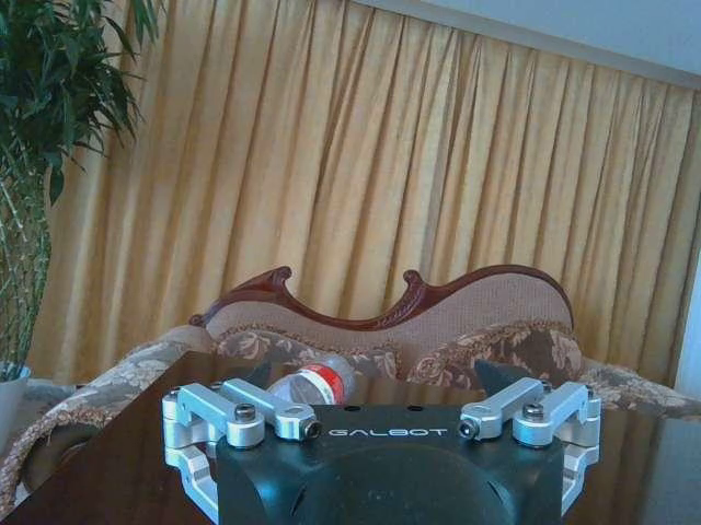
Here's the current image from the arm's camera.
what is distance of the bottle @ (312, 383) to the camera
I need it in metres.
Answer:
~0.43 metres.
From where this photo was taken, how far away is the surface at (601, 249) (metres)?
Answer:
~2.63 metres.
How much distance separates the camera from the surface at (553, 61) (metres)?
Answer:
~2.53 metres.
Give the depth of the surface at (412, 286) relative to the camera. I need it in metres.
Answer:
~1.91 metres.
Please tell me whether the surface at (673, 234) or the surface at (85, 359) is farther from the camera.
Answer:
The surface at (673, 234).
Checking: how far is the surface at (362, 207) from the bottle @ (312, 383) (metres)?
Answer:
~2.01 metres.
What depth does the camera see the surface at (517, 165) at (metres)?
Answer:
~2.54 metres.
